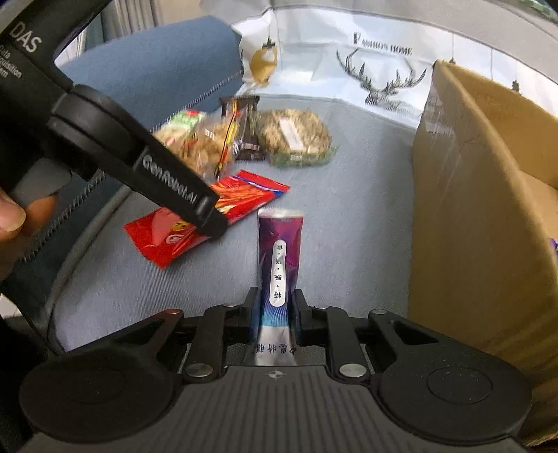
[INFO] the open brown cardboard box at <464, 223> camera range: 4.5 in
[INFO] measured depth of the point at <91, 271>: 7.7 in
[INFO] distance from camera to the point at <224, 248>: 8.2 in
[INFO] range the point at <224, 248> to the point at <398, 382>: 7.0 in
